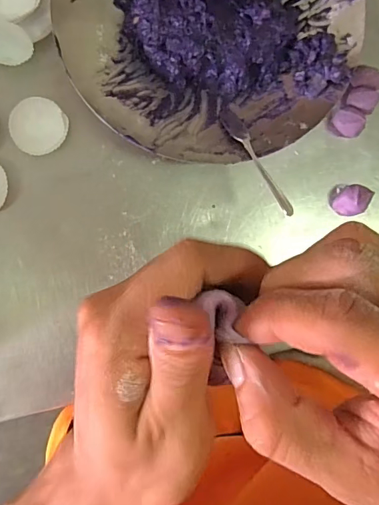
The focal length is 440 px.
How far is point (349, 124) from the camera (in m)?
0.478
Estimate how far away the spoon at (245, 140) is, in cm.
42.9
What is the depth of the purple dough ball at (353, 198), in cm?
48.2
